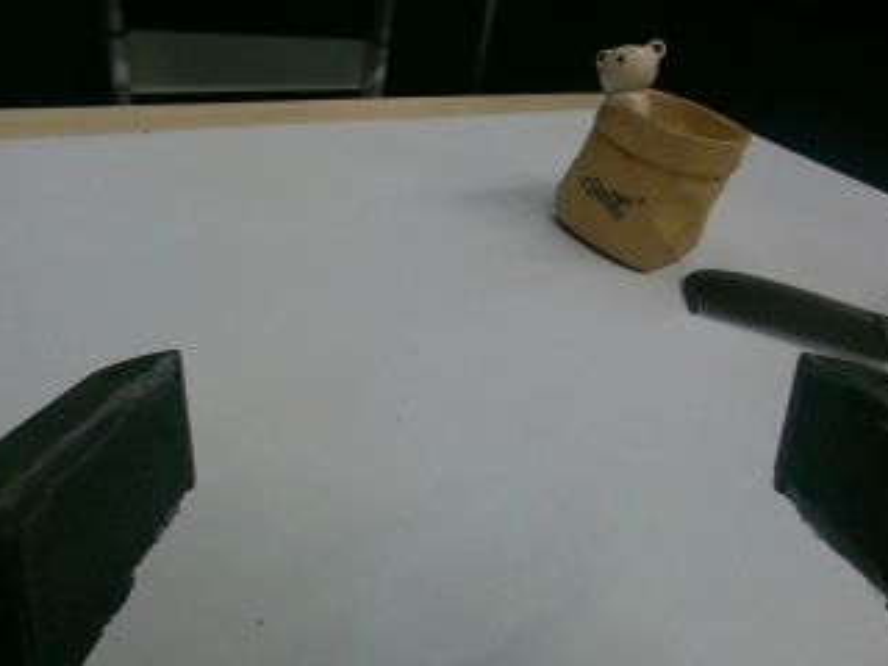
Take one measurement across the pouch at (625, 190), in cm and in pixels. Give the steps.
Actual span ≈ 9.8 cm
Opposite edges: (595, 247), (675, 98)
Span in the image = √((675 − 595)² + (247 − 98)²) = 169 px
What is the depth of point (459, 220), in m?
0.339
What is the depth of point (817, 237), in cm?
43.4
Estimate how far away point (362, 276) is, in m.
0.278
